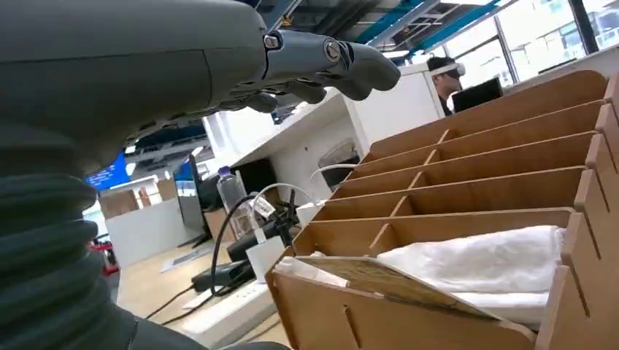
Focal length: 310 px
Prompt: Camera distance of the point at x=592, y=324? Answer in centimetres.
Response: 10.5 centimetres

Prompt: Report the depth value at the point at x=291, y=315. Answer in centimetres.
Response: 21.8 centimetres

Prompt: The point at x=437, y=323 is how far from the camera? Answer in centimetres.
Response: 11.9 centimetres

